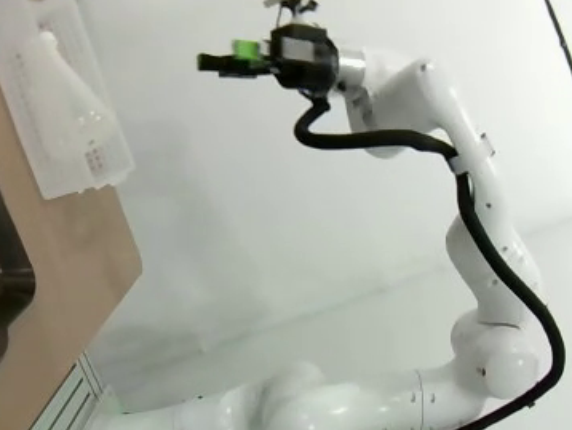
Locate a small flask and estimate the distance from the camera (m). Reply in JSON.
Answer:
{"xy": [63, 85], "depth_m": 0.653}

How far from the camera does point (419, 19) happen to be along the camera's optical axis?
158.5cm

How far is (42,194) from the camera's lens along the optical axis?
68.2 centimetres

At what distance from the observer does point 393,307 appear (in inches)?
70.77

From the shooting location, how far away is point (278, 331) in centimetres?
182.1

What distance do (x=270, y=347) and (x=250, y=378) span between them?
0.433ft

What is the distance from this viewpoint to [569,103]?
5.342 feet

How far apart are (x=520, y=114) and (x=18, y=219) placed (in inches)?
58.14

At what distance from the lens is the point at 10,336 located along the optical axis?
50.6 centimetres

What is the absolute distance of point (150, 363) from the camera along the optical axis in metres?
1.832

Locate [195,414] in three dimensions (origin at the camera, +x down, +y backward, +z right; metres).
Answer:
(0.325, -0.901, -0.144)

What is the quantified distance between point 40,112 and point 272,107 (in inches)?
41.03

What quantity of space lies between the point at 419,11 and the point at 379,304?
89.1 cm

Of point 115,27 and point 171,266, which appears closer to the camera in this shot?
point 115,27

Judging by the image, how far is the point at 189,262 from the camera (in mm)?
1760

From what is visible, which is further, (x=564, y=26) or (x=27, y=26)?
(x=564, y=26)

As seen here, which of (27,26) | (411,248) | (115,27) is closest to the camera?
(27,26)

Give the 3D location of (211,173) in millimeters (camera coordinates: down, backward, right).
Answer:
(-123, -1691, -215)
